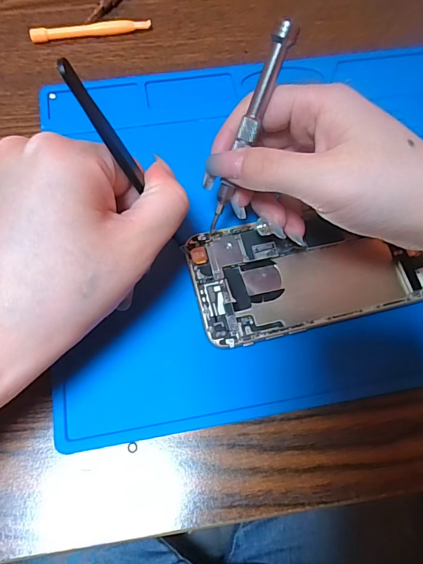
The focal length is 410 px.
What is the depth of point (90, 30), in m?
0.288
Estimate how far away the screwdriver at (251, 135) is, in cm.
20.3
